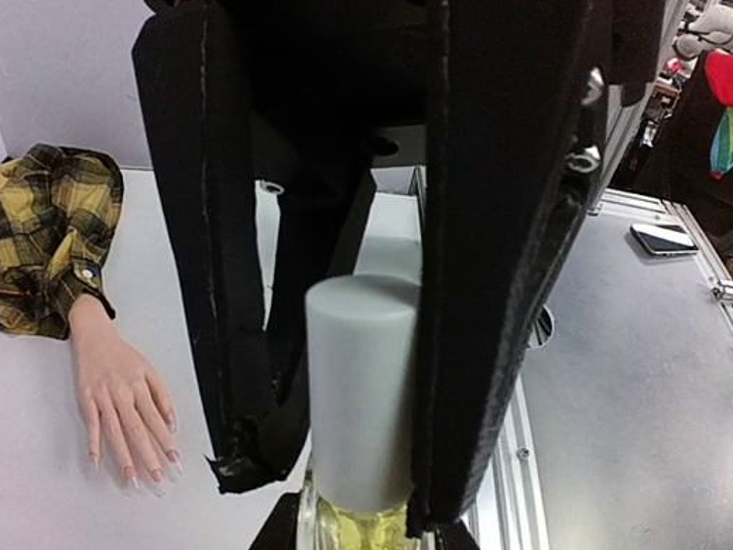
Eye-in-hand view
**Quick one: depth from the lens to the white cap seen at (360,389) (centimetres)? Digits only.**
5.8

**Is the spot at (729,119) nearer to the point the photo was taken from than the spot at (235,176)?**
no

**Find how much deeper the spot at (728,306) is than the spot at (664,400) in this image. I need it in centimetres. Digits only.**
13.9

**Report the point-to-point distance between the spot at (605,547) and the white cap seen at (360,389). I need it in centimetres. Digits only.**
47.8

